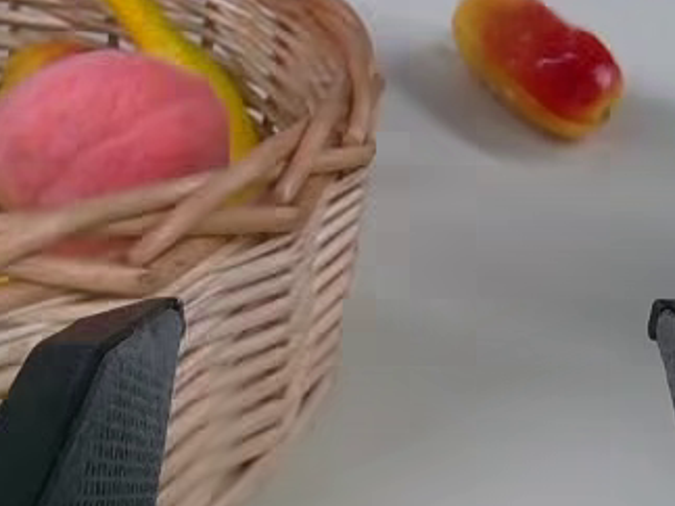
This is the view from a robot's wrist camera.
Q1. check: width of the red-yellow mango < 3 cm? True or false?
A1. False.

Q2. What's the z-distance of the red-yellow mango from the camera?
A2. 37.4 cm.

